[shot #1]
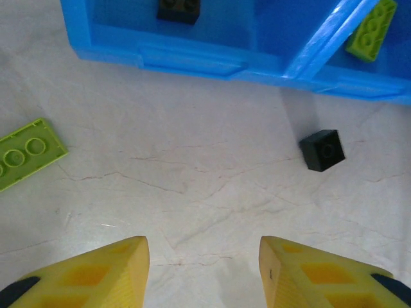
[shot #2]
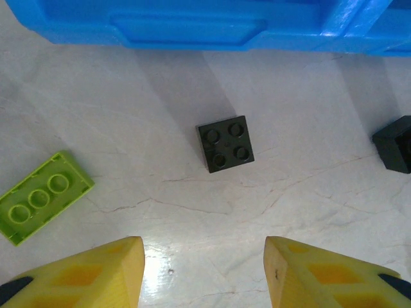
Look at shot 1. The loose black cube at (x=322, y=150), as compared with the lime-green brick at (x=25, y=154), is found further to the right in the image.
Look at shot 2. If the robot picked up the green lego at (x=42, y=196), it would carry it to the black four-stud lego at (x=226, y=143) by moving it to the right in the frame.
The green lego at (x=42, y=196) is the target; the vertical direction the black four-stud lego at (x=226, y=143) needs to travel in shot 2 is down.
